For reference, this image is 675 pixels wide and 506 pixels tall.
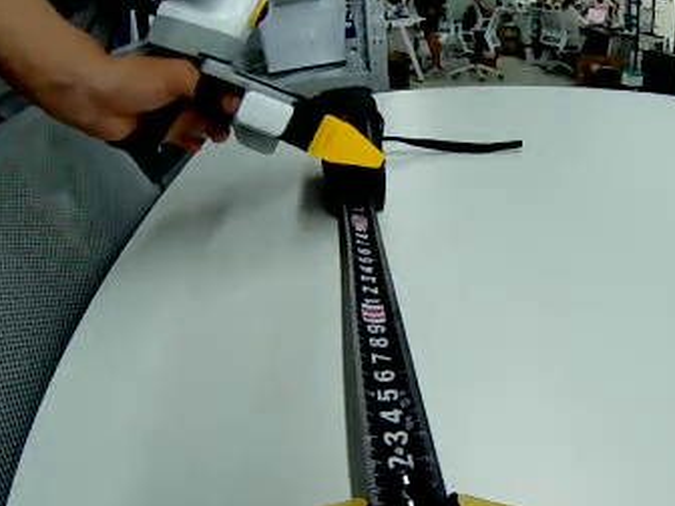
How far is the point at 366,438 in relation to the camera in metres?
0.129

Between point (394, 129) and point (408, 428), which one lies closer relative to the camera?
point (408, 428)

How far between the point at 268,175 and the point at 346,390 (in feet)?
0.921

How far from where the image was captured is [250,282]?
0.853ft

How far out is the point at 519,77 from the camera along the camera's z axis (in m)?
3.977

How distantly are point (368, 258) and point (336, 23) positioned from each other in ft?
3.806

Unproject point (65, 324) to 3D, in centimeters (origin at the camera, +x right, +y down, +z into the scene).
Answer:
(-22.1, 4.8, 28.6)

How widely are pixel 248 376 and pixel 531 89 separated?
0.657m

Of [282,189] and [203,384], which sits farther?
[282,189]

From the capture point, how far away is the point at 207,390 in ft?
0.625

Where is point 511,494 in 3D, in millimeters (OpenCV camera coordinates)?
(58, 85, 122)

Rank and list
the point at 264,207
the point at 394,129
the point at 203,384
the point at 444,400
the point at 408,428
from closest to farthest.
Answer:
the point at 408,428, the point at 444,400, the point at 203,384, the point at 264,207, the point at 394,129

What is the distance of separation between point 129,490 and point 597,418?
20.1 centimetres

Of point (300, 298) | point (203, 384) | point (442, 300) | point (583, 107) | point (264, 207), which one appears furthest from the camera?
point (583, 107)

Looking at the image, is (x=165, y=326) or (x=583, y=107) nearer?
(x=165, y=326)

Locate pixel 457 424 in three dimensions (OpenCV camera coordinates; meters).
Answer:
(0.046, 0.067, 0.152)

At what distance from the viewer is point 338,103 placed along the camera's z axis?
0.298 m

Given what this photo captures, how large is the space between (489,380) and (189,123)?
265 mm

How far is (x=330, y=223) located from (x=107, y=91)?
0.618 feet

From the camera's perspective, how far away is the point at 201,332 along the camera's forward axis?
0.228 meters

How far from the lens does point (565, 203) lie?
28.5 cm

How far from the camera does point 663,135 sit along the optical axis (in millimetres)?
415

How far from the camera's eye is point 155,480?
0.493 ft
